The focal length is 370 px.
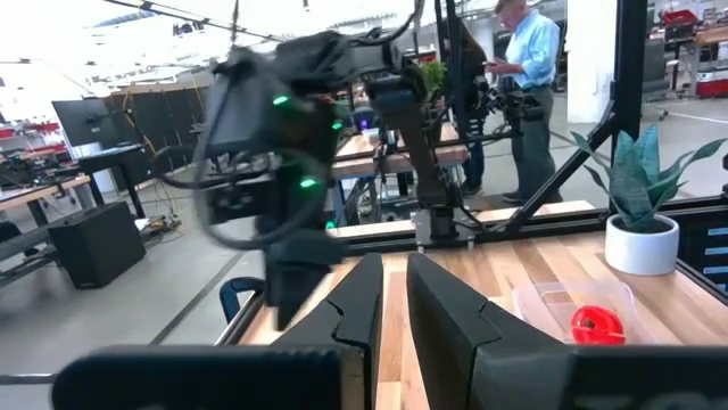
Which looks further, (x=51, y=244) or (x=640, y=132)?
(x=51, y=244)

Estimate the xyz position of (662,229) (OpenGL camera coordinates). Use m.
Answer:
(0.487, -0.034, -0.600)

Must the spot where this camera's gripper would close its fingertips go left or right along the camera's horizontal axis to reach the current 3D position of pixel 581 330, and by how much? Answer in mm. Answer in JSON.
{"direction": "right", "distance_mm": 280}

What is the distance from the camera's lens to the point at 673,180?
21.02 inches

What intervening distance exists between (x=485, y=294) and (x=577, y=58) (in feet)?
14.649

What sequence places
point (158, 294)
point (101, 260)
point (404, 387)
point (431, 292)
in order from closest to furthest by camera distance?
point (431, 292)
point (404, 387)
point (158, 294)
point (101, 260)

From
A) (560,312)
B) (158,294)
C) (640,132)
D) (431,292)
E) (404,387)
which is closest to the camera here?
(431,292)

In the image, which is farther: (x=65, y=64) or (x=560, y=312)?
(x=65, y=64)

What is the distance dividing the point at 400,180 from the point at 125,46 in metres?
3.777

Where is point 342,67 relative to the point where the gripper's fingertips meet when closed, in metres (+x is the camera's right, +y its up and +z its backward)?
(-0.030, 0.136, -0.195)

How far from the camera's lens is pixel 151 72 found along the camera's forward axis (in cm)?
432.9

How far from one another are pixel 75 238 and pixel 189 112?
2391 mm

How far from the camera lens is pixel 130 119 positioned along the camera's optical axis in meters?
3.634

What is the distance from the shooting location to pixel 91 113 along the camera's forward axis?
3.407 meters

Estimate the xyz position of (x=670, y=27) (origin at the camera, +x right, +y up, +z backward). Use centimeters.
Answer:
(373.6, 222.0, -448.2)

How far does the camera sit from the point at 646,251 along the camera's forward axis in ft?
1.895

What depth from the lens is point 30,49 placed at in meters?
3.958

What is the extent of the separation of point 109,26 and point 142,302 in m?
3.399

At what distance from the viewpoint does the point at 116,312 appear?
2512 millimetres

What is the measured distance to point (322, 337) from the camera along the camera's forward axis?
0.060 metres

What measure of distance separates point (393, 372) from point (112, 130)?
4.066 meters

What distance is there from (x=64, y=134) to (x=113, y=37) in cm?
160.2

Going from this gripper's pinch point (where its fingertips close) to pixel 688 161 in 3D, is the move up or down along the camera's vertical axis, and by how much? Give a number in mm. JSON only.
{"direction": "up", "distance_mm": 88}

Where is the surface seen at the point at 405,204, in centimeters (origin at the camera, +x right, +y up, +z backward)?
(26.0, 2.9, -247.7)

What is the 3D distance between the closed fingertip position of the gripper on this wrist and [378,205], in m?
2.332

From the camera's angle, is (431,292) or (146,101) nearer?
(431,292)

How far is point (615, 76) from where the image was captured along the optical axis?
0.633m
